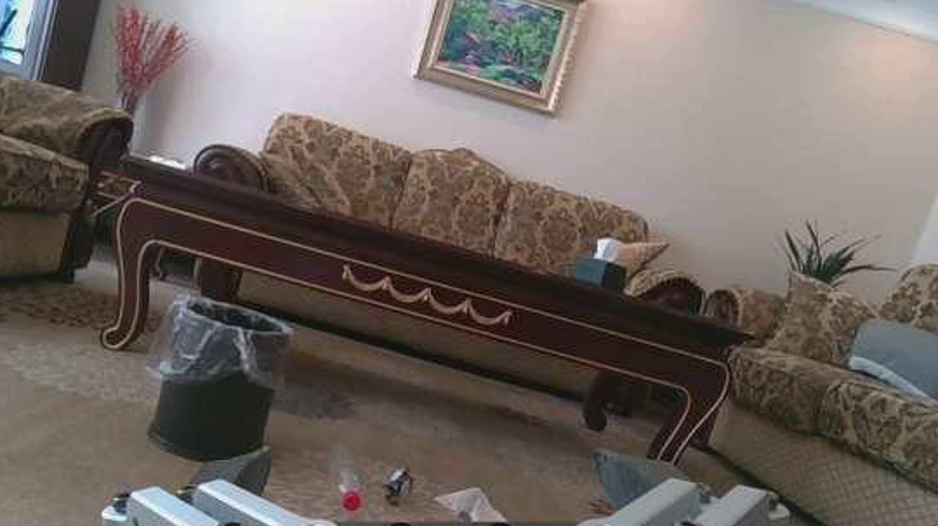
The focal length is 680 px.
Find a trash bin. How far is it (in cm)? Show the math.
Location: (219, 355)
Opposite edges: (147, 366), (272, 397)
Size in pixels = √((272 - 147)² + (397 - 366)²) = 129 px
Physical size ≈ 23.8 cm
Depth = focal length · physical size / size in pixels = 680 · 23.8 / 129 = 125.5 cm
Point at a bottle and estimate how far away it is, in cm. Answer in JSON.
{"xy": [346, 479], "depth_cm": 122.8}
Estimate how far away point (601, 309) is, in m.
1.75
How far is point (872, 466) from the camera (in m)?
1.74
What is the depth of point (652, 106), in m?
3.69
